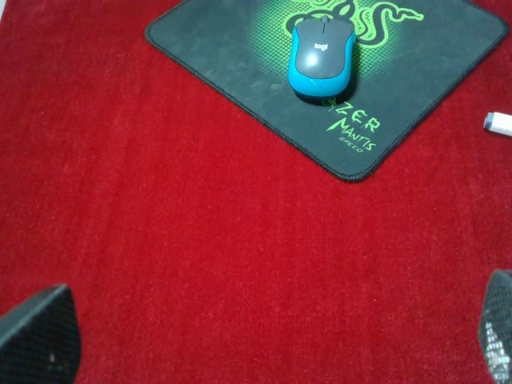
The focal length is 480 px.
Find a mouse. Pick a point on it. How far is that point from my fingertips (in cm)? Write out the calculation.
Where the fingertips would meet: pixel (273, 313), depth ≈ 12.4 cm
Mouse: pixel (320, 54), depth ≈ 41.8 cm
Ahead = object depth − fingertip depth = 41.8 − 12.4 = 29.4 cm
Right of the fingertips ≈ 4.8 cm
Down from the fingertips ≈ -15.0 cm
Total distance = √(ahead² + right² + down²) = √(29.4² + 4.8² + (-15.0)²) = 33.4 cm
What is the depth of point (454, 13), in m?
0.49
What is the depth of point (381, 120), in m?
0.42
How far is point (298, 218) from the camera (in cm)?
38.3
